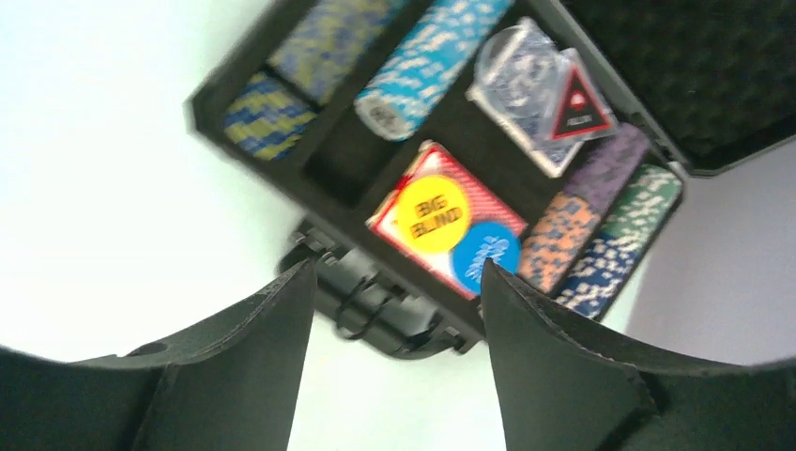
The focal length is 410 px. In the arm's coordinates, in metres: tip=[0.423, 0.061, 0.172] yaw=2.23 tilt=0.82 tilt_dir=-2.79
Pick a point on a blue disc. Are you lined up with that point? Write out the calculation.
Blue disc: at (490, 241)
Spot straight below the gripper: (344, 232)
Offset right in the image: about 0.096 m
Offset up in the image: about -0.009 m
Image right, in the arm's axes = (cos(yaw), sin(yaw)) = (cos(2.23), sin(2.23)) = (-0.612, 0.790)
Image up, in the arm's axes = (-sin(yaw), cos(yaw)) = (-0.790, -0.612)
Move = offset right * image right + offset up * image up = 0.096 * (-0.612, 0.790) + (-0.009) * (-0.790, -0.612) = (-0.052, 0.081) m
New position = tip + move = (0.423, 0.061) + (-0.052, 0.081) = (0.371, 0.142) m
Distance to move = sqrt((-0.052)^2 + 0.081^2) = 0.096 m
Lined up (within 0.02 m)? 0.096 >= 0.02, so no
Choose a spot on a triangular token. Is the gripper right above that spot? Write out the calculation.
Triangular token: at (581, 117)
Spot straight below the gripper: (344, 232)
Offset right in the image: about 0.162 m
Offset up in the image: about 0.075 m
Image right, in the arm's axes = (cos(yaw), sin(yaw)) = (cos(2.23), sin(2.23)) = (-0.612, 0.790)
Image up, in the arm's axes = (-sin(yaw), cos(yaw)) = (-0.790, -0.612)
Move = offset right * image right + offset up * image up = 0.162 * (-0.612, 0.790) + 0.075 * (-0.790, -0.612) = (-0.158, 0.082) m
New position = tip + move = (0.423, 0.061) + (-0.158, 0.082) = (0.265, 0.143) m
Distance to move = sqrt((-0.158)^2 + 0.082^2) = 0.178 m
Lined up (within 0.02 m)? 0.178 >= 0.02, so no
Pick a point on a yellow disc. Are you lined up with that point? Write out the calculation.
Yellow disc: at (432, 207)
Spot straight below the gripper: (344, 232)
Offset right in the image: about 0.053 m
Offset up in the image: about 0.016 m
Image right, in the arm's axes = (cos(yaw), sin(yaw)) = (cos(2.23), sin(2.23)) = (-0.612, 0.790)
Image up, in the arm's axes = (-sin(yaw), cos(yaw)) = (-0.790, -0.612)
Move = offset right * image right + offset up * image up = 0.053 * (-0.612, 0.790) + 0.016 * (-0.790, -0.612) = (-0.045, 0.032) m
New position = tip + move = (0.423, 0.061) + (-0.045, 0.032) = (0.378, 0.093) m
Distance to move = sqrt((-0.045)^2 + 0.032^2) = 0.055 m
Lined up (within 0.02 m)? 0.055 >= 0.02, so no
